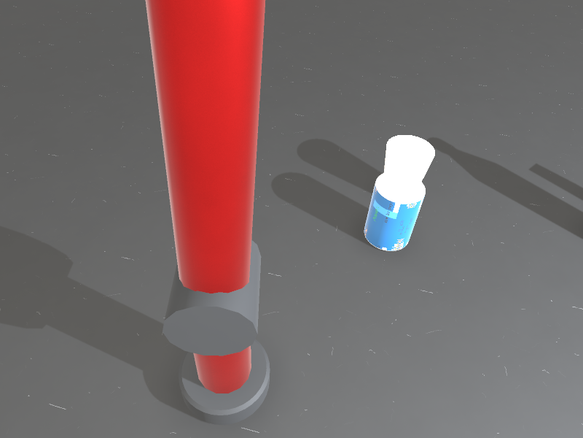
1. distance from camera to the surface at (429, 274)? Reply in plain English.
679 millimeters from the camera.
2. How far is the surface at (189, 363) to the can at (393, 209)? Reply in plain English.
I'd say 346 millimeters.
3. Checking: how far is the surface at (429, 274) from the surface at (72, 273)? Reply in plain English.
approx 531 millimeters
